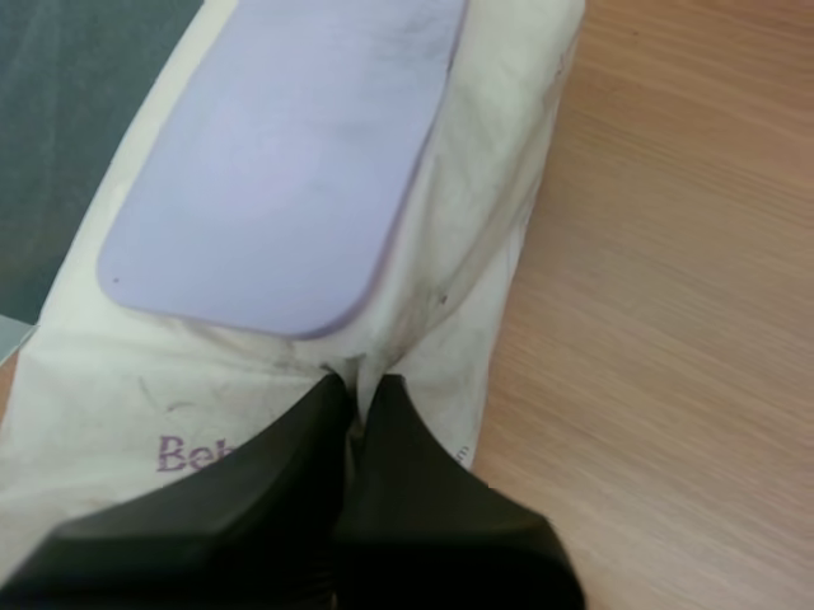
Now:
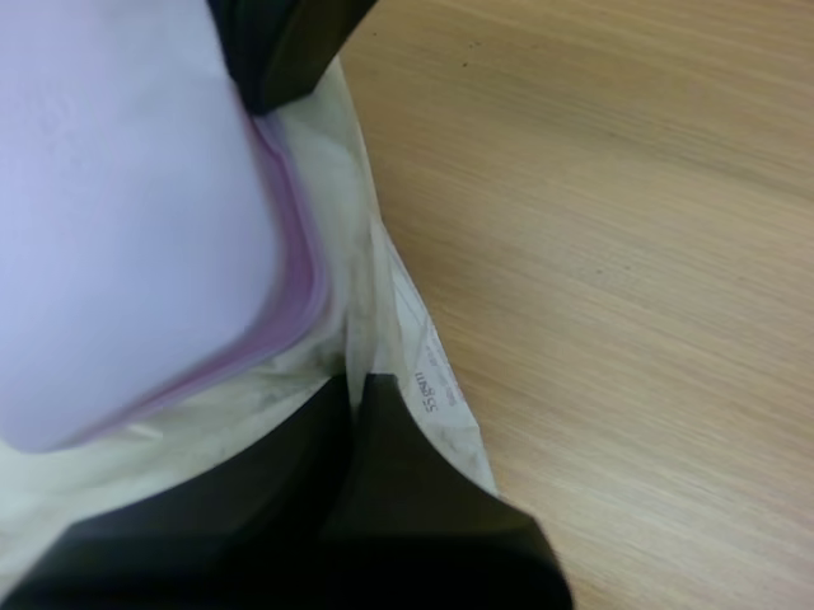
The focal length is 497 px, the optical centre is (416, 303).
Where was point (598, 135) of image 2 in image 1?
[675, 181]
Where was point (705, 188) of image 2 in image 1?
[785, 241]
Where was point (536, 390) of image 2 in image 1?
[604, 434]
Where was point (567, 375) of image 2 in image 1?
[637, 421]
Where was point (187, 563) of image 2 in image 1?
on the gripper
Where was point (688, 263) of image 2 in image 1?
[765, 317]
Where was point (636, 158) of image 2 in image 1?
[714, 206]
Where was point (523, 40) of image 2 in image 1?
[602, 82]
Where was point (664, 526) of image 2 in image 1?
[734, 587]
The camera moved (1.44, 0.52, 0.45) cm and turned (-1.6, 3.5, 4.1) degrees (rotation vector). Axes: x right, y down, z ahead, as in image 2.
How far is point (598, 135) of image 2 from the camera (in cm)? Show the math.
Match in image 1: (675, 181)
Lens distortion: small
Without the rotation = (675, 181) rotated by (1.6, -3.5, -4.1) degrees = (630, 153)
Parallax in x = 630 − 598 = 32 px
Pixels from centre = 630 − 416 = 214 px
Depth = (focal length × move right − pixels from centre × move ahead) / parallax = (497 × 1.44 − 214 × 0.45) / 32 = (715.68 − 96.3) / 32 = 619.38 / 32 = 19.4 cm
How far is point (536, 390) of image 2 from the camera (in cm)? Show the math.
Match in image 1: (604, 434)
Lens distortion: small
Without the rotation = (604, 434) rotated by (1.6, -3.5, -4.1) degrees = (577, 404)
Parallax in x = 577 − 536 = 41 px
Pixels from centre = 577 − 416 = 161 px
Depth = (focal length × move right − pixels from centre × move ahead) / parallax = (497 × 1.44 − 161 × 0.45) / 41 = (715.68 − 72.45) / 41 = 643.23 / 41 = 15.7 cm
